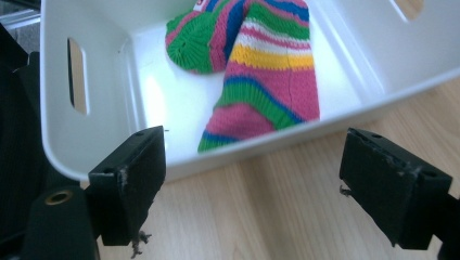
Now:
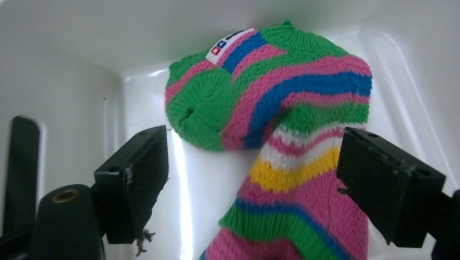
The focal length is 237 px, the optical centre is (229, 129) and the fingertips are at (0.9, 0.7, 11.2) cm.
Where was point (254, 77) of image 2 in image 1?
[226, 2]
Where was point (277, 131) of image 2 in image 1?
[244, 23]
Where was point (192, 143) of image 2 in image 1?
[188, 67]
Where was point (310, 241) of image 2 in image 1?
[279, 115]
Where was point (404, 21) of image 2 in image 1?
out of view
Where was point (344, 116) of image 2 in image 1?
[291, 30]
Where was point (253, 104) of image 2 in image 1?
[226, 15]
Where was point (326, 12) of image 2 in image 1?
out of view
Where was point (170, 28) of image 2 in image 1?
out of view
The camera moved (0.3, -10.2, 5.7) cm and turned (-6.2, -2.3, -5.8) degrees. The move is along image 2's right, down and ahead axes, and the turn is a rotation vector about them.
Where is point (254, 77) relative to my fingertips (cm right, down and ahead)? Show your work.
In image 1: (226, 2)
Lens distortion: small
Without the rotation = (226, 2) rotated by (6.2, 2.3, 5.8) degrees = (251, -32)
Parallax in y = -32 - 77 = -109 px
Pixels from centre = -32 - 129 = -161 px
Depth = (focal length × move down - pixels from centre × move ahead) / parallax = (237 × (-10.2) - (-161) × 5.7) / (-109) = (-2417.4 - (-917.7)) / (-109) = -1499.7 / (-109) = 13.8 cm
Right of the camera = (x - centre x) × depth / focal length = (254 - 229) × 13.8 / 237 = 1.5 cm
Down from the camera = (y - centre y) × depth / focal length = (77 - 129) × 13.8 / 237 = -3.0 cm
Offset = (right, down, depth) - fingertips = (1.5, -3.0, 13.8) - (0.9, 0.7, 11.2) = (0.6, -3.7, 2.6) cm
Is that point where the fingertips would close? no
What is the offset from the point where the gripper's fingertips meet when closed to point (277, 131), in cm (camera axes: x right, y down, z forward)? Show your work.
In image 1: (244, 23)
Lens distortion: small
Without the rotation = (244, 23) rotated by (6.2, 2.3, 5.8) degrees = (267, -7)
Parallax in y = -7 - 131 = -138 px
Pixels from centre = -7 - 129 = -136 px
Depth = (focal length × move down - pixels from centre × move ahead) / parallax = (237 × (-10.2) - (-136) × 5.7) / (-138) = (-2417.4 - (-775.2)) / (-138) = -1642.2 / (-138) = 11.9 cm
Right of the camera = (x - centre x) × depth / focal length = (277 - 229) × 11.9 / 237 = 2.4 cm
Down from the camera = (y - centre y) × depth / focal length = (131 - 129) × 11.9 / 237 = 0.1 cm
Offset = (right, down, depth) - fingertips = (2.4, 0.1, 11.9) - (0.9, 0.7, 11.2) = (1.5, -0.6, 0.7) cm
Is that point where the fingertips would close? maybe
